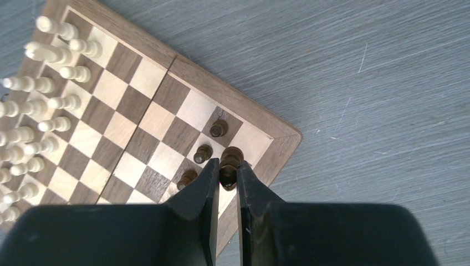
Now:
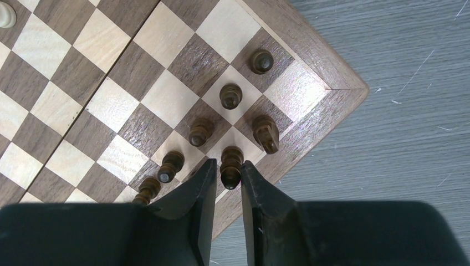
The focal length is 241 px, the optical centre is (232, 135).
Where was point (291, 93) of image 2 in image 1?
[246, 145]
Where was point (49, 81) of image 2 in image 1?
[90, 159]
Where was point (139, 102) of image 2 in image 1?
[146, 165]
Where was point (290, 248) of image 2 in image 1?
on the gripper
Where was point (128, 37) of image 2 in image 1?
[135, 125]
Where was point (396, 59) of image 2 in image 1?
[324, 107]
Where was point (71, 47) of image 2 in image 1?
[102, 136]
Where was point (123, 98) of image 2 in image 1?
[136, 164]
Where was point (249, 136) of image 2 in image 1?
hidden
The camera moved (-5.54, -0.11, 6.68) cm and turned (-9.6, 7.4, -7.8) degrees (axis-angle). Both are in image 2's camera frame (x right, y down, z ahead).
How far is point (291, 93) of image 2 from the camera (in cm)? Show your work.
In image 1: (246, 145)
Lens distortion: small
Without the rotation = (246, 145) rotated by (9.6, -7.4, 7.8) degrees = (216, 104)
Parallax in x = 216 - 291 = -75 px
Pixels from centre = 216 - 232 = -16 px
Depth = (focal length · move right - pixels from centre · move ahead) / parallax = (241 · (-5.54) - (-16) · 6.68) / (-75) = (-1335.14 - (-106.88)) / (-75) = -1228.26 / (-75) = 16.4 cm
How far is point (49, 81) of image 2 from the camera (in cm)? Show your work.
In image 1: (90, 159)
Lens distortion: small
Without the rotation = (90, 159) rotated by (9.6, -7.4, 7.8) degrees = (44, 95)
Parallax in y = 95 - 81 = 14 px
Pixels from centre = 95 - 135 = -40 px
Depth = (focal length · move down - pixels from centre · move ahead) / parallax = (241 · (-0.11) - (-40) · 6.68) / 14 = (-26.51 - (-267.2)) / 14 = 240.69 / 14 = 17.2 cm
